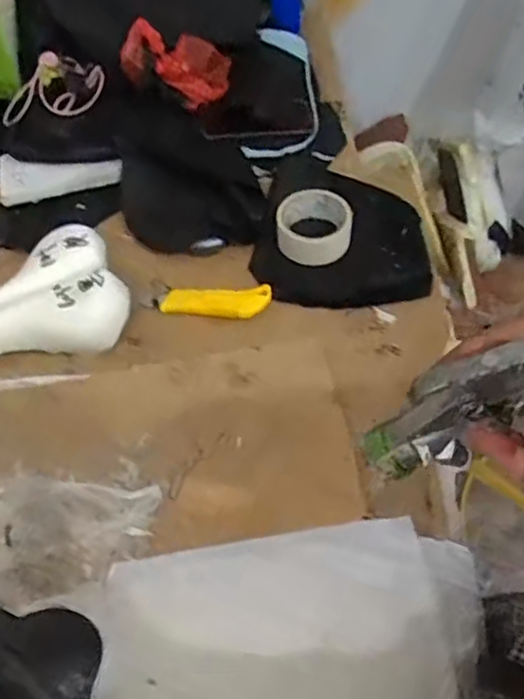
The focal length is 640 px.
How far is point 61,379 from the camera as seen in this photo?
2.366 ft

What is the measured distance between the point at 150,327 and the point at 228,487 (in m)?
0.23

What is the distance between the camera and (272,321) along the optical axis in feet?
2.45

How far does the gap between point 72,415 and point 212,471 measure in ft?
0.55

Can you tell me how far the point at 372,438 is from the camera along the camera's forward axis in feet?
1.12

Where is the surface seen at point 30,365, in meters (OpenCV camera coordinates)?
(-0.270, 0.019, 0.739)

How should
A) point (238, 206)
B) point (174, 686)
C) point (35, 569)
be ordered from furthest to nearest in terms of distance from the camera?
point (238, 206), point (35, 569), point (174, 686)

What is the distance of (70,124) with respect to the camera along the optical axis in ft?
3.01

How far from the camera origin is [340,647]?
0.56 m

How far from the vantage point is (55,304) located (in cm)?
69.8

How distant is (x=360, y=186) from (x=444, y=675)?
0.58 meters

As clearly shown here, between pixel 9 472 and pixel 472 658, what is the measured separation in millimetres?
485

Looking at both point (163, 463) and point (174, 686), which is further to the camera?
point (163, 463)

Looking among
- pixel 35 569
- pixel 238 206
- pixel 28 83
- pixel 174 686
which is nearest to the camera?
pixel 174 686

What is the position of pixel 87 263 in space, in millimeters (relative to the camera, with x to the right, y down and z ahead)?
(-199, -97, 727)

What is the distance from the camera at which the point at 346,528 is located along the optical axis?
2.010 ft

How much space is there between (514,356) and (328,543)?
1.217ft

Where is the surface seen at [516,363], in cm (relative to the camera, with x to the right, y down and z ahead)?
(11.2, 0.6, 28.5)

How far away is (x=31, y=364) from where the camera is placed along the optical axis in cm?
74.0

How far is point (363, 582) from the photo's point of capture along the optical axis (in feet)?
1.95

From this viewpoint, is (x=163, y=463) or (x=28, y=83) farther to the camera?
(x=28, y=83)

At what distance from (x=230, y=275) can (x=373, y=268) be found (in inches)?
6.97

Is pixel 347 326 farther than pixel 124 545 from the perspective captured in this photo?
Yes
